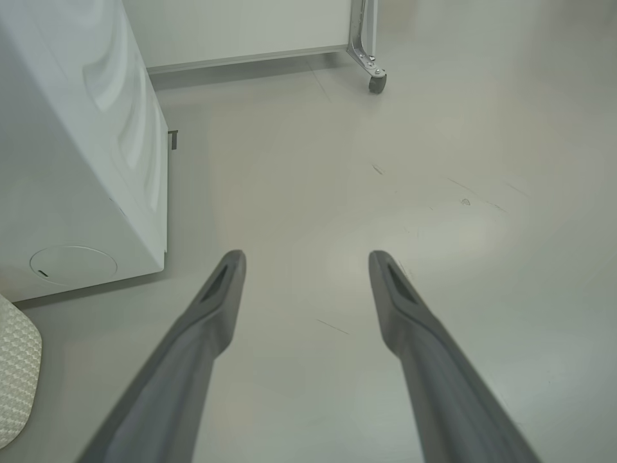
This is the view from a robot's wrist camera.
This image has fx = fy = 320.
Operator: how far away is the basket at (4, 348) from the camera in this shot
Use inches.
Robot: 13.9 in
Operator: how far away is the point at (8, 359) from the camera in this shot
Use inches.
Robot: 14.1 in
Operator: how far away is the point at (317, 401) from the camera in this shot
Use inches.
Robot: 16.7 in
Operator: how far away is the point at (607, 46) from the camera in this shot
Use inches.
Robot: 48.6 in
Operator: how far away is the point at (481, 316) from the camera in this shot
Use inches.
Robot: 20.0 in
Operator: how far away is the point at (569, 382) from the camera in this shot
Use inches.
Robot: 17.5 in
